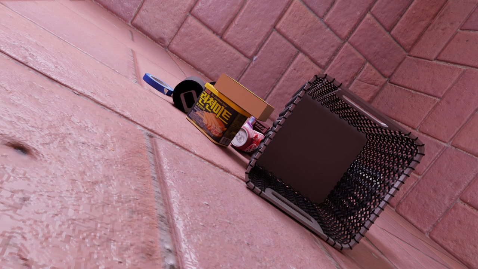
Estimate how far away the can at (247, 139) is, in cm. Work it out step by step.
Opposite edges: (253, 129), (238, 150)
Real size parallel to the image plane ≈ 6.7 cm
Apparent size = √((253 - 238)² + (150 - 129)²) = 26 px
Focal length ≈ 340 px
Depth = focal length × real size / apparent size = 340 × 6.7 / 26 = 87.6 cm
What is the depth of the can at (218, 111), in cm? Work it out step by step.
Opposite edges: (195, 101), (237, 133)
Real size parallel to the image plane ≈ 12.7 cm
Apparent size = √((237 - 195)² + (133 - 101)²) = 53 px
Depth = focal length × real size / apparent size = 340 × 12.7 / 53 = 81.5 cm
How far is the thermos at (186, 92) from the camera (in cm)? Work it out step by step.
Opposite edges: (197, 76), (176, 107)
Real size parallel to the image plane ≈ 10.7 cm
Apparent size = √((197 - 176)² + (107 - 76)²) = 37 px
Depth = focal length × real size / apparent size = 340 × 10.7 / 37 = 98.3 cm
